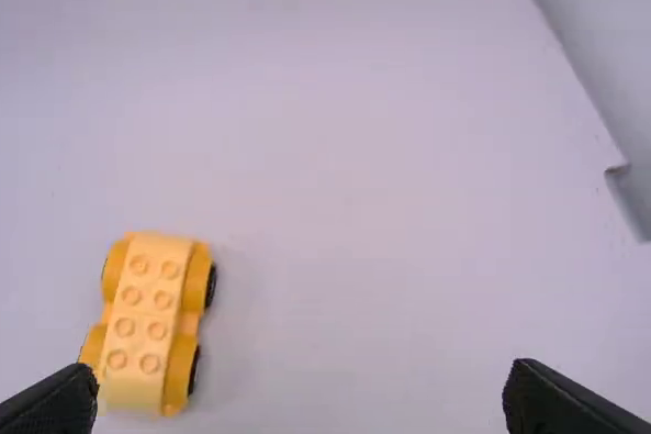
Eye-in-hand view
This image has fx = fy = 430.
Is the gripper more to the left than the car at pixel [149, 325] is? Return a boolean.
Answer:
False
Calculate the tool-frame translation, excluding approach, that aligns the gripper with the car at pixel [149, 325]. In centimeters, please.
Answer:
left 7.7, down 6.4
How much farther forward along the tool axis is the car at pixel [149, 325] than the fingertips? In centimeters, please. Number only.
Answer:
10.1
